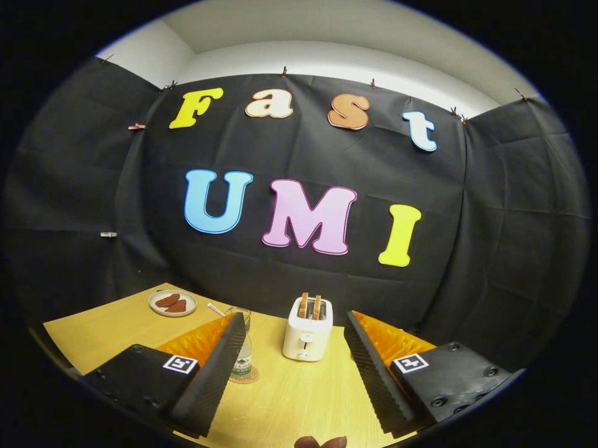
Input: So how far away from us is point (213, 292) in this picture? A rough figure will do.
Output: 82cm
Input: How far is the white toaster @ (308, 336) from where the picture was taken? A rough figure will do.
Output: 42cm
Input: Please report how much more distance separates the camera from point (172, 226) than from point (271, 342). A rough figure will do.
Output: 35cm
Input: Depth reading at the round coaster @ (246, 378)? A rough figure will do.
Output: 32cm
Input: I want the one farther from the camera, point (265, 323) or point (327, 81).
Output: point (327, 81)
Input: distance from camera to the small plate @ (172, 303)? A rough figure will do.
Output: 63cm
Input: Point (260, 193) is how far from the camera? A rough figure will do.
Output: 80cm
